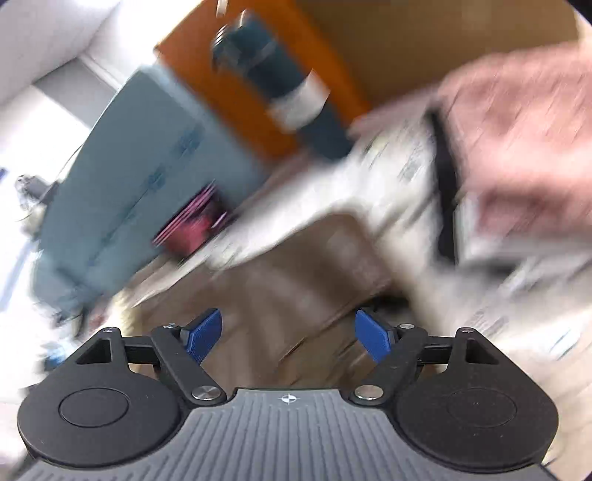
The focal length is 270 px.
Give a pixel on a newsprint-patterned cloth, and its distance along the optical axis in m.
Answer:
(407, 173), 0.261 m

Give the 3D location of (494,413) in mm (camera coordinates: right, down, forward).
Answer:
(46, 37, 39)

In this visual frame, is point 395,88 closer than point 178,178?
Yes

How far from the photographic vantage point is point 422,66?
0.932 feet

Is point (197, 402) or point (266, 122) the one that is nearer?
point (197, 402)

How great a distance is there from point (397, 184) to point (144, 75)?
351 millimetres

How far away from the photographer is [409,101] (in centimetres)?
32.3

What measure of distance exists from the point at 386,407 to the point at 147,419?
0.053 m

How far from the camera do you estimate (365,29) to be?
26.4 centimetres

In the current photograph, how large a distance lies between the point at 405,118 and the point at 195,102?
0.287m

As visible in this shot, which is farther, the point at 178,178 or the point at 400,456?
the point at 178,178

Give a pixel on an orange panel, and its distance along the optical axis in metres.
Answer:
[229, 81], 0.351 metres

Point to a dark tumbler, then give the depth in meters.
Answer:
(288, 85), 0.274 meters

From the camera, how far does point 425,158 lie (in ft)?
0.847

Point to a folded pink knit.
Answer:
(518, 147)

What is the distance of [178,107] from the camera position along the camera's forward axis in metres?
0.334

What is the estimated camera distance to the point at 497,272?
15.2cm

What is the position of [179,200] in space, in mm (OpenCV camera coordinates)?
(-181, -75, 441)

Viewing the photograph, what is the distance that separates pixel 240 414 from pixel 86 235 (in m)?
0.563

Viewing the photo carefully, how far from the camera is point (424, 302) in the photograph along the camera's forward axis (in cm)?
18.3

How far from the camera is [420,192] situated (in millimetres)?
224
